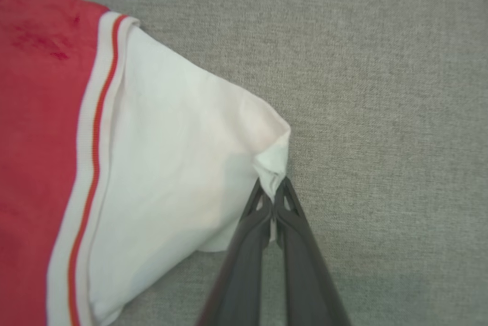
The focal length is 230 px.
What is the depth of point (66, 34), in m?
0.111
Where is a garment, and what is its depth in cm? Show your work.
Location: (123, 145)
Endpoints: (129, 16), (129, 300)
Size in the image = 300 - 16 = 284 px
True size ≈ 14.1 cm
Distance from the camera = focal length · true size / size in the image = 230 · 14.1 / 284 = 11.4 cm
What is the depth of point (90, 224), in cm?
10.9
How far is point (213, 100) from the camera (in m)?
0.110
